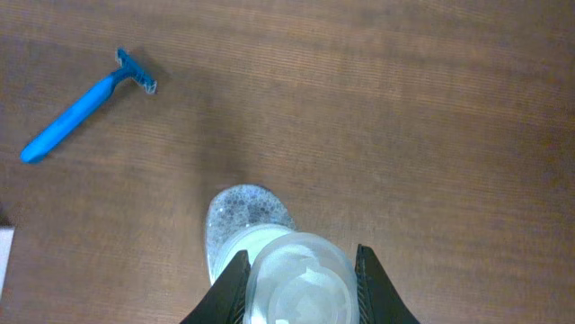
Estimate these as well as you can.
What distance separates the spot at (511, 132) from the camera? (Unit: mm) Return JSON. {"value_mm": 271}
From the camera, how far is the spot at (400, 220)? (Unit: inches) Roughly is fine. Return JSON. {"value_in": 10}
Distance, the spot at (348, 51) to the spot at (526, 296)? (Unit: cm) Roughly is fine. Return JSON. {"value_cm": 27}
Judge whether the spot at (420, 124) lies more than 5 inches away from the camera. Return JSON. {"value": true}
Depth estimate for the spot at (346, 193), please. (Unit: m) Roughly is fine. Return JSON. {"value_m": 0.25}
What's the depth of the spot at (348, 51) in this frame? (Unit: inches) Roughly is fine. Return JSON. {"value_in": 11}
